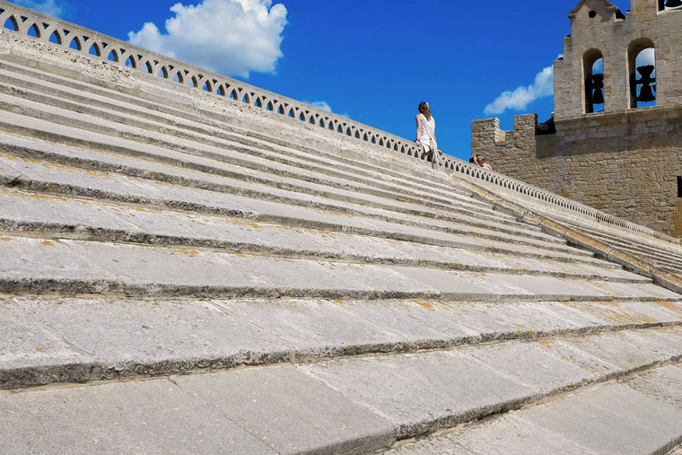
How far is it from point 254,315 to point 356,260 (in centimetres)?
138

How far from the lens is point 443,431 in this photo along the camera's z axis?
2121mm

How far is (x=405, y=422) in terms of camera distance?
198 centimetres

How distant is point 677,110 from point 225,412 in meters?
21.2

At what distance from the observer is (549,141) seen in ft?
71.8

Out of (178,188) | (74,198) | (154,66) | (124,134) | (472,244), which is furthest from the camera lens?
(154,66)

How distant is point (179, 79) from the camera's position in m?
7.53

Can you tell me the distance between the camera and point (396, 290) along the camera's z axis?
3.32 meters

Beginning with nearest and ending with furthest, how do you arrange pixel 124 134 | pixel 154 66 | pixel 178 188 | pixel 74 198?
pixel 74 198
pixel 178 188
pixel 124 134
pixel 154 66

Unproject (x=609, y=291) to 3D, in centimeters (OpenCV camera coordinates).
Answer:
(250, 59, 603)

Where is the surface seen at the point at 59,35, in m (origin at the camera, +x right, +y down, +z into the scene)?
(-2.94, -2.01, 6.47)

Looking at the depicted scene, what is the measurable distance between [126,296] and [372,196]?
4.15 m

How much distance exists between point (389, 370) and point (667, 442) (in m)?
1.21

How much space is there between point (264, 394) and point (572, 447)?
45.4 inches

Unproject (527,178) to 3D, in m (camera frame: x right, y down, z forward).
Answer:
(6.48, -1.74, 22.24)

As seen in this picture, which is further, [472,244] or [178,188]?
[472,244]

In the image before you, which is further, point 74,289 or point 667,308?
point 667,308

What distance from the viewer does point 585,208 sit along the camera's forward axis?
15.9 m

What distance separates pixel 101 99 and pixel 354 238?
111 inches

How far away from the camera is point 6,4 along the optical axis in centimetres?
609

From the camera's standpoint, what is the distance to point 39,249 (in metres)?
2.20

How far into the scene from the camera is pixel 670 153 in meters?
19.9

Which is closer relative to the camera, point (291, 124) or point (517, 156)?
point (291, 124)
